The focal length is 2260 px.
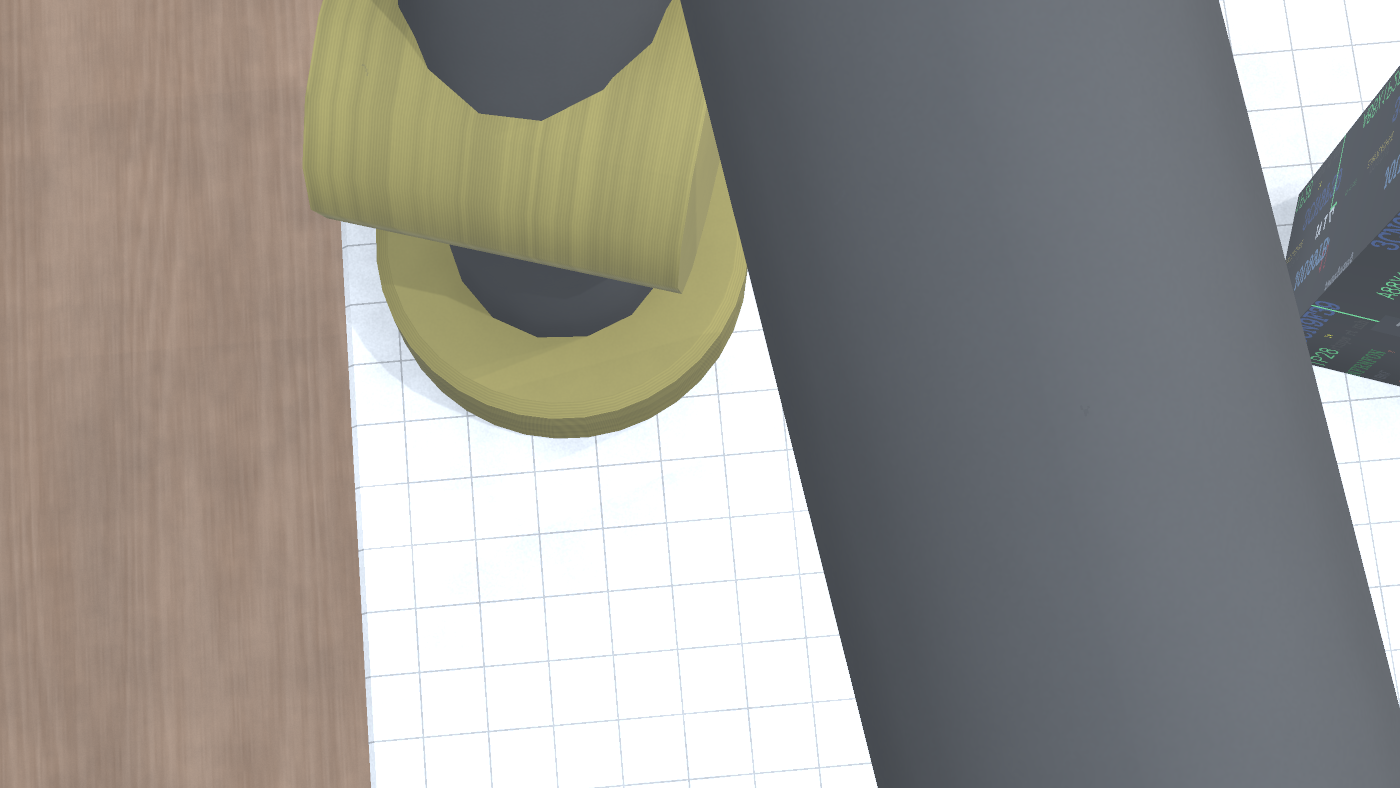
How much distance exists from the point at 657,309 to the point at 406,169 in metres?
0.154

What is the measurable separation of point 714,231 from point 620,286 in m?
0.052

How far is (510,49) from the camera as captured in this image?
0.518m

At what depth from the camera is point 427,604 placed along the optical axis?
702 millimetres

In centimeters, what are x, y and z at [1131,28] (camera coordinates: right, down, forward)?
(5.1, -4.3, 26.9)

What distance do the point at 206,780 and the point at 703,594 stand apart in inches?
37.52

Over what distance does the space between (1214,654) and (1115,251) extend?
4.8 centimetres

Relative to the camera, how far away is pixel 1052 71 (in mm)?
265

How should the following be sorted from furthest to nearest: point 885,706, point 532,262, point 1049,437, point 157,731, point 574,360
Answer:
point 157,731, point 574,360, point 532,262, point 885,706, point 1049,437

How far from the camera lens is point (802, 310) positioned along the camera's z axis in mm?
279

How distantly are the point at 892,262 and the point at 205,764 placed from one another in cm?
138.0

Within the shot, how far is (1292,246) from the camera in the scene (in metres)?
0.723

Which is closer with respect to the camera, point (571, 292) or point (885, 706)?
point (885, 706)

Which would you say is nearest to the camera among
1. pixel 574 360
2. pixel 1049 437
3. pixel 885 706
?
pixel 1049 437

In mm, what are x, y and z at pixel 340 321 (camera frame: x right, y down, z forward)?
(-262, -53, 1649)

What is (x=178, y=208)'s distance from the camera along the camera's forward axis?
1.670m

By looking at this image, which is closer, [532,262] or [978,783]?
[978,783]

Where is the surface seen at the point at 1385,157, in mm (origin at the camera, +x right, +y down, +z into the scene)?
(187, -65, 617)

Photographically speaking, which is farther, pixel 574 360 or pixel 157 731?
pixel 157 731

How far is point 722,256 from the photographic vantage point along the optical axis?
69.3 cm

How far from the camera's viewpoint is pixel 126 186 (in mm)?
1674

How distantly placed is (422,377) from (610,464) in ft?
0.218

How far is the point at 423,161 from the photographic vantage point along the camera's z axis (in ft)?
1.796
